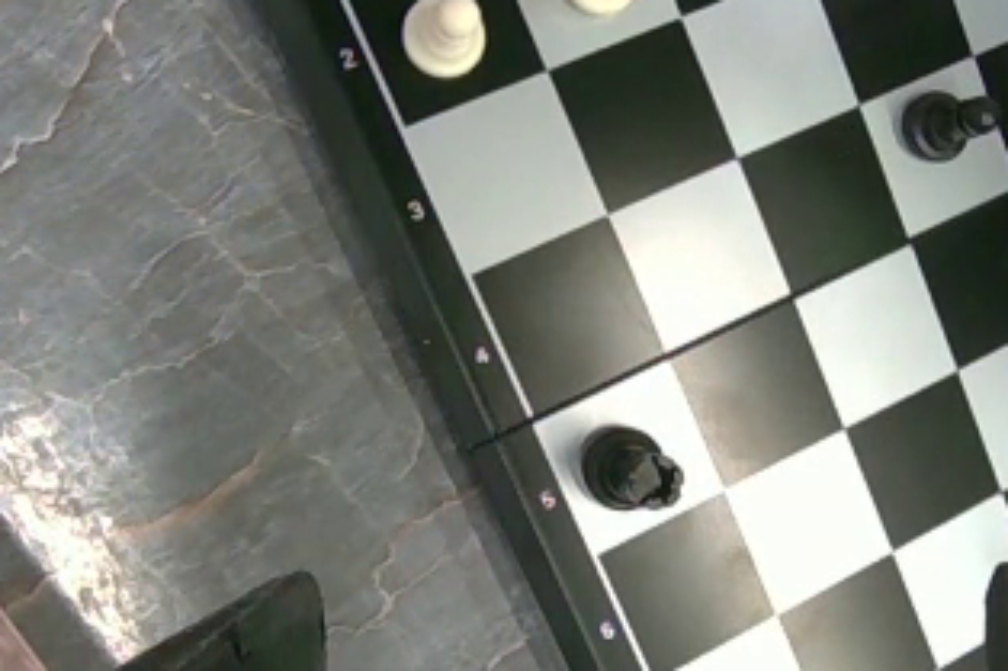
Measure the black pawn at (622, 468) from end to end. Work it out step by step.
True size ≈ 2.0 cm
Edge pixels: (579, 468), (675, 468)
Size in pixels = 675 - 579 = 96 px
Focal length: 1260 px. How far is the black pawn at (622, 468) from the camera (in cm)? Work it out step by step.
Distance from the camera = focal length · true size / size in pixels = 1260 · 2.0 / 96 = 26.2 cm
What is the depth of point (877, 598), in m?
0.291
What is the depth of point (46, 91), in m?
0.243
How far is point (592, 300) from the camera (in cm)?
26.3
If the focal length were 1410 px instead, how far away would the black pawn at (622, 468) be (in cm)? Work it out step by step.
Distance from the camera = focal length · true size / size in pixels = 1410 · 2.0 / 96 = 29.4 cm
